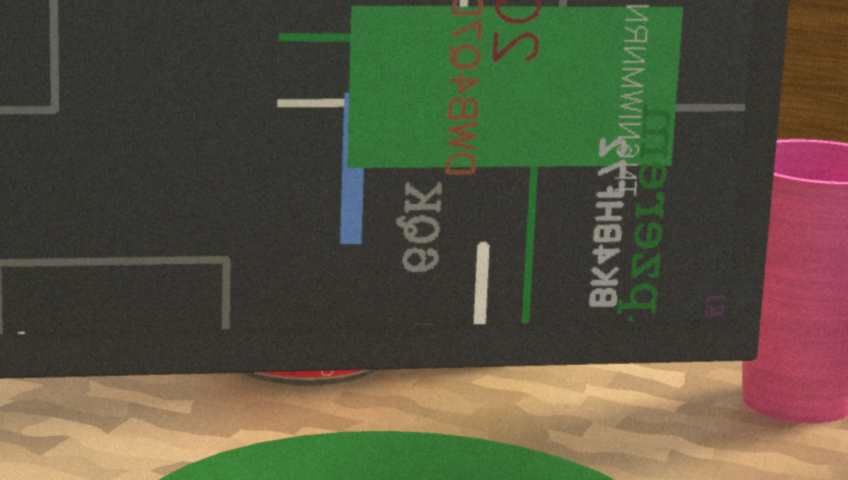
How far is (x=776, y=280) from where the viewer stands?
867 millimetres

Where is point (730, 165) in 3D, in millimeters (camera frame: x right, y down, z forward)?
(75, -18, 535)

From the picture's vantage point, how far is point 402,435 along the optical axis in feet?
2.656

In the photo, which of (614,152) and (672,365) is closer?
(614,152)

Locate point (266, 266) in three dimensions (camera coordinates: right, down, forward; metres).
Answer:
(-0.038, 0.006, 0.523)

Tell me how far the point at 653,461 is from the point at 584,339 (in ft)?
1.012

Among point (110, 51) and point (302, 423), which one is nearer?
point (110, 51)

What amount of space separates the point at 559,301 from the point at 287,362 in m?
0.068

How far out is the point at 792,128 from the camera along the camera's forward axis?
1830 mm

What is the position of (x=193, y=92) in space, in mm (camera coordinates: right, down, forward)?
(-53, -34, 507)

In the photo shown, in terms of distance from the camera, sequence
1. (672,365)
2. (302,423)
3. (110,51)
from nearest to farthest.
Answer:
(110,51), (302,423), (672,365)

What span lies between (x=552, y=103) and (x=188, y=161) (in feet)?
0.287

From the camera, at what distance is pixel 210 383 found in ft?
2.958

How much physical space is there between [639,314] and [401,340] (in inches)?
2.35

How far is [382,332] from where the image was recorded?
53.4cm

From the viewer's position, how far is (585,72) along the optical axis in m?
0.522

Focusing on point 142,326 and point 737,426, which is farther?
point 737,426

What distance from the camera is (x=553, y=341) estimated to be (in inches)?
21.34

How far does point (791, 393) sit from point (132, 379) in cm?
26.9

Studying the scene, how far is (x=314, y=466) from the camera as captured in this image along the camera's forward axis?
2.597ft

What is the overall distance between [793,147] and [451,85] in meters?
0.413

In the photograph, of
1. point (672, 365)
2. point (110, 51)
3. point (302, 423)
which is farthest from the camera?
point (672, 365)

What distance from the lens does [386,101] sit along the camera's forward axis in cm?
51.6
